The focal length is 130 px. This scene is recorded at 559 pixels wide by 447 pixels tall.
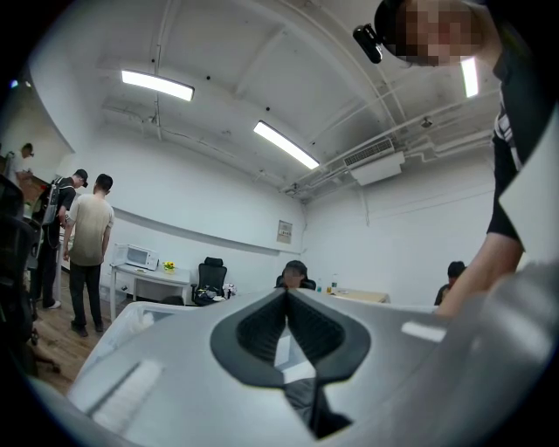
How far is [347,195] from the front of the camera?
288.4 centimetres

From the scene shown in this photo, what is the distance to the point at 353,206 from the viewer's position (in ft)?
8.844

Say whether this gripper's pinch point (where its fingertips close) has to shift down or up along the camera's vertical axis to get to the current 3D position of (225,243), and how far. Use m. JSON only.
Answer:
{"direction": "down", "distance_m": 0.355}

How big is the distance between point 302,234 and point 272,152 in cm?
224.5

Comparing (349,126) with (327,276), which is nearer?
(349,126)

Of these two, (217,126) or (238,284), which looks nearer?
(217,126)

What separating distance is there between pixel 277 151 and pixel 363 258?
9.050 ft

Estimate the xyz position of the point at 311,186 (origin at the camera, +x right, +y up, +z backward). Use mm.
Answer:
(700, 886, -3080)

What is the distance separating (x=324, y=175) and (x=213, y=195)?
7.941ft

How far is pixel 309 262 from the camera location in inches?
125.36

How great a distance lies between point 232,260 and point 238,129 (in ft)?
8.340

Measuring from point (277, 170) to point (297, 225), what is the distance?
5.025ft

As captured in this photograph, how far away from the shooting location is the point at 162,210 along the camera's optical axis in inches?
73.00

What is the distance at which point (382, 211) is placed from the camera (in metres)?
2.180

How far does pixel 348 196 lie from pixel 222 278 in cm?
316.6

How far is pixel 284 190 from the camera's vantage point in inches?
136.45

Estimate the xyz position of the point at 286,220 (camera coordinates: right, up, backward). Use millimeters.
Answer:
(117, 64, -3404)

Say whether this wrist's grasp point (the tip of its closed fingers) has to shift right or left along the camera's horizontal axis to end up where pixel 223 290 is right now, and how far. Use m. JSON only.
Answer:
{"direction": "left", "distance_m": 1.043}

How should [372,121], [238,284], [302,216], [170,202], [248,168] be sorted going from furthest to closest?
[302,216], [248,168], [238,284], [170,202], [372,121]

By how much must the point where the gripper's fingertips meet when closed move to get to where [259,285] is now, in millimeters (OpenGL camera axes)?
(-509, -1350, -2624)

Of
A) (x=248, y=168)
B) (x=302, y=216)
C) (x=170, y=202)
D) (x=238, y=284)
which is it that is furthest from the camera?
(x=302, y=216)

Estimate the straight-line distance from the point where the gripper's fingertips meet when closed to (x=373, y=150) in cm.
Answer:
244.0

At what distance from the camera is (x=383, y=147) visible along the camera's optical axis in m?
1.566

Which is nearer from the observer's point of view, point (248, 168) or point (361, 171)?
point (361, 171)

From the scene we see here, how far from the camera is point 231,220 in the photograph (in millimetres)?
2595

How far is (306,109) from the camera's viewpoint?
1703 millimetres

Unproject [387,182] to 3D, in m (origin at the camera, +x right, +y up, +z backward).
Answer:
(2.129, 0.832, -2.196)
